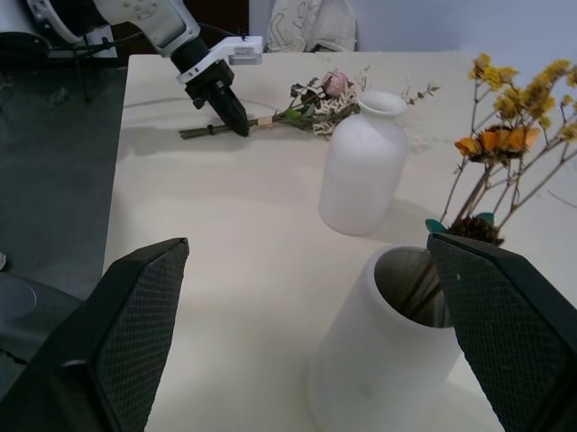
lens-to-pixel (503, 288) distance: 7 cm
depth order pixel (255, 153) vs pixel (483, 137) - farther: pixel (255, 153)
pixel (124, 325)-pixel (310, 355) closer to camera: pixel (124, 325)
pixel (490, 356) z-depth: 7 cm
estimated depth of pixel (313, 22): 111 cm
